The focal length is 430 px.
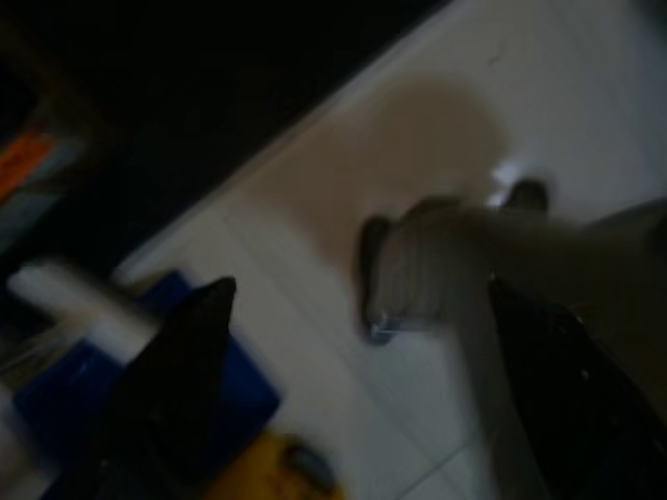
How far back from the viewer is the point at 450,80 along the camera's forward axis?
0.614 metres

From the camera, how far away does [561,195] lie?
2.124 feet

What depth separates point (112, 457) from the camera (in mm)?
62

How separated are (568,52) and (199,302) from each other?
710mm

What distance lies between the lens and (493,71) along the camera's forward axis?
2.027 feet

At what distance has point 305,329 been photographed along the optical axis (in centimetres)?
65.5

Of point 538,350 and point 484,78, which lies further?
point 484,78

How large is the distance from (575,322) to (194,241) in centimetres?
58.6

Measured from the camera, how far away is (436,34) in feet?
1.973

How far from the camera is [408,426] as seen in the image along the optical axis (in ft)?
2.278

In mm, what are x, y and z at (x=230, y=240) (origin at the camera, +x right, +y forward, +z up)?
(-160, 620, 11)

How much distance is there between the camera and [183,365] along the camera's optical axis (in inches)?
3.14

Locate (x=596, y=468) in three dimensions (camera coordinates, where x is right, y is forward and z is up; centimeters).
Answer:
(4.3, 7.1, -3.7)

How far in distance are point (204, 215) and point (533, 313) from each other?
1.877 ft

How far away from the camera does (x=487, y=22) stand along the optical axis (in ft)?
1.974

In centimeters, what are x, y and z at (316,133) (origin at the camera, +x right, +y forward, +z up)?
(-3.5, 62.0, 16.6)

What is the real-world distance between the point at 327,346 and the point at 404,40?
1.518ft

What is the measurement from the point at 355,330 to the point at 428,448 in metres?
0.241

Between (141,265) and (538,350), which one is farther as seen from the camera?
(141,265)

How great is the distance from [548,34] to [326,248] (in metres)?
0.448

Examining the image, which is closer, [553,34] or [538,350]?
[538,350]
